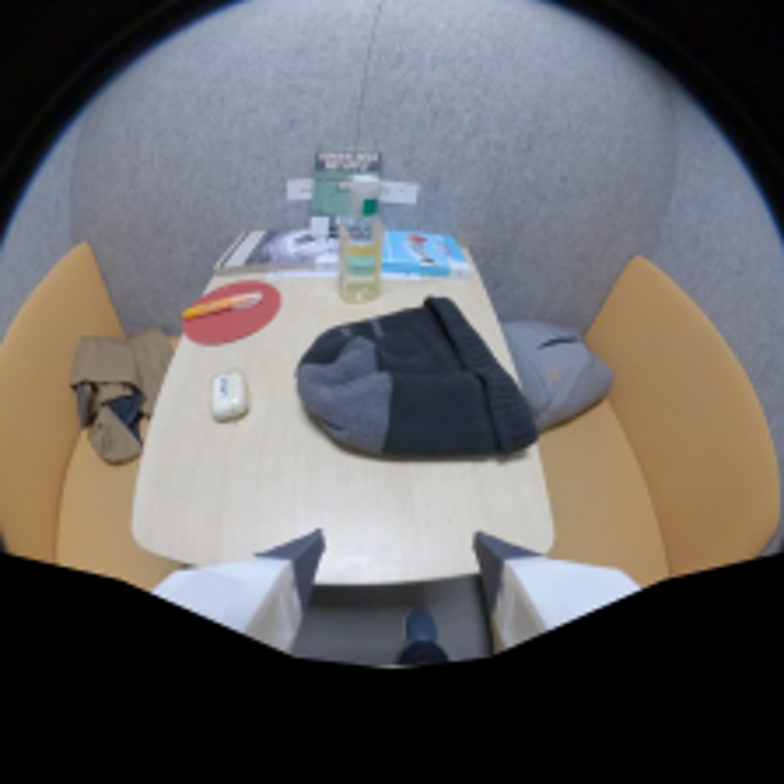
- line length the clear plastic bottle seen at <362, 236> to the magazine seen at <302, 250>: 218 mm.
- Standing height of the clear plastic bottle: 191 mm.
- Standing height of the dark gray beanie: 51 mm.
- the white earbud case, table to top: 24 mm.
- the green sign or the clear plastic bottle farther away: The green sign.
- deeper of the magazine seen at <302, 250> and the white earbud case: The magazine.
